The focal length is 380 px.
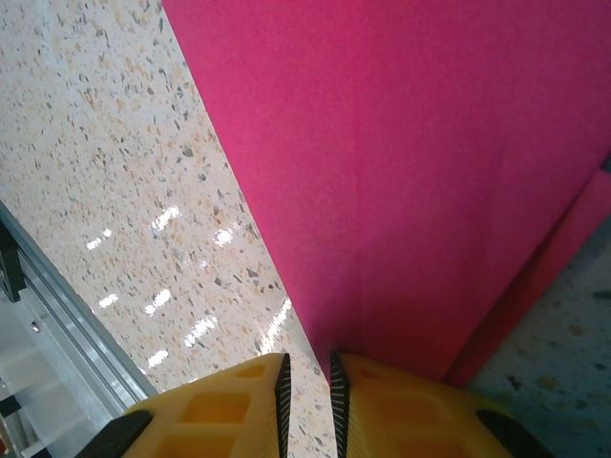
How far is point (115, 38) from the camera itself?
0.351 feet

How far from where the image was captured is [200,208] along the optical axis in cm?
10.8

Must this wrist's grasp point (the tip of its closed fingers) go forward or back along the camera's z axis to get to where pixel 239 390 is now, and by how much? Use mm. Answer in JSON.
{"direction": "back", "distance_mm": 22}

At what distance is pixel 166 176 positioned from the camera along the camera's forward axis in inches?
4.49

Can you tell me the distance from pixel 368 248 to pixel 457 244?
0.058 ft

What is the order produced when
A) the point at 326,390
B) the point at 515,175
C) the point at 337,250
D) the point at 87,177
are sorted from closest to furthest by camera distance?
the point at 515,175, the point at 337,250, the point at 326,390, the point at 87,177

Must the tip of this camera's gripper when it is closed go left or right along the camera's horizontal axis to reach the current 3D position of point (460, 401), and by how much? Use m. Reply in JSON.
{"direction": "right", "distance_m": 0.026}

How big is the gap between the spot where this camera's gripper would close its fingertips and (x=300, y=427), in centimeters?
3.4

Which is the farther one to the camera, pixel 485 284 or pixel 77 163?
pixel 77 163

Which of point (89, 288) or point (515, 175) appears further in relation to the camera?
point (89, 288)

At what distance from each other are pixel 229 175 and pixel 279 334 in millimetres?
46

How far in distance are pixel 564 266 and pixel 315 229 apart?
0.046 m

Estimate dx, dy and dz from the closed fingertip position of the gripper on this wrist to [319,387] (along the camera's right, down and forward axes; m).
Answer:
(0.002, 0.008, 0.009)

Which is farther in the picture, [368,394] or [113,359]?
[113,359]

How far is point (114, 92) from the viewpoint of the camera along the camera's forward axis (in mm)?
117

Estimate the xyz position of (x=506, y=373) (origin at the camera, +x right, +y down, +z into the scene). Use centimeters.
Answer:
(3.6, 2.5, 6.7)

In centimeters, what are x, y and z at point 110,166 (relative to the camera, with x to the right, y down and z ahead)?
(-7.1, -2.4, 13.5)

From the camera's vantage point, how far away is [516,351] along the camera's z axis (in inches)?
2.53

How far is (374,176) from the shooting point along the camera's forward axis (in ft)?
0.226

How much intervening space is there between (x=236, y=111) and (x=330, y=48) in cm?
2.9

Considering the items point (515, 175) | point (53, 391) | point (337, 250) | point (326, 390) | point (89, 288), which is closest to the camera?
point (515, 175)

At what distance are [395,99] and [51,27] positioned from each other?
0.433 feet

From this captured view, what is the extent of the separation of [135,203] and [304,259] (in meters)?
0.077

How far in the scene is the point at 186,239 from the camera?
119 millimetres

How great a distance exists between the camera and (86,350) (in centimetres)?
24.5

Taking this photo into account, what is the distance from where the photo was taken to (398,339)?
7.8 centimetres

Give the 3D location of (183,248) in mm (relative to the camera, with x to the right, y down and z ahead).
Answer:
(-40, 5, 122)
